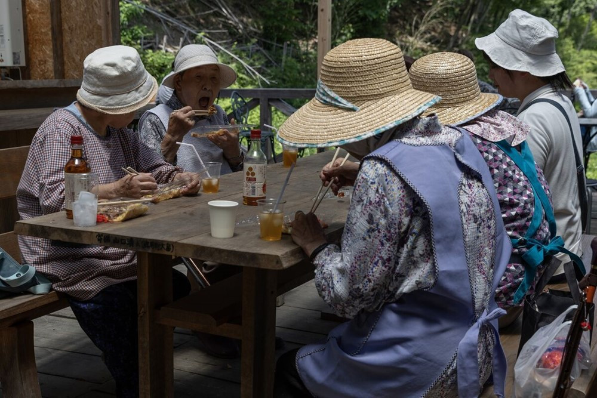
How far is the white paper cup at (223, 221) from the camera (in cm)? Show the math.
Endpoints: (223, 199), (223, 238)
Physical size ~ 12.0 cm
Apparent size = 238 - 199 = 39 px
Focal length ~ 700 px
Distance from the camera = focal length * physical size / apparent size = 700 * 12.0 / 39 = 215.4 cm
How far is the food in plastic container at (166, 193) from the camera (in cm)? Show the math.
Endpoints: (145, 198), (183, 187)
Physical size ~ 15.7 cm
Apparent size = sqrt((183 - 145)**2 + (198 - 187)**2) = 40 px
Distance from the camera = focal length * physical size / apparent size = 700 * 15.7 / 40 = 274.8 cm
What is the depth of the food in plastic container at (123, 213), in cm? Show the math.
Endpoints: (97, 214), (148, 210)
Physical size ~ 17.3 cm
Apparent size = sqrt((148 - 97)**2 + (214 - 210)**2) = 51 px
Distance from the camera = focal length * physical size / apparent size = 700 * 17.3 / 51 = 237.5 cm
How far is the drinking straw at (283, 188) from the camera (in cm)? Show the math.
Endpoints: (294, 162), (273, 212)
Physical size ~ 17.0 cm
Apparent size = sqrt((294 - 273)**2 + (212 - 162)**2) = 54 px
Distance from the camera = focal length * physical size / apparent size = 700 * 17.0 / 54 = 220.4 cm
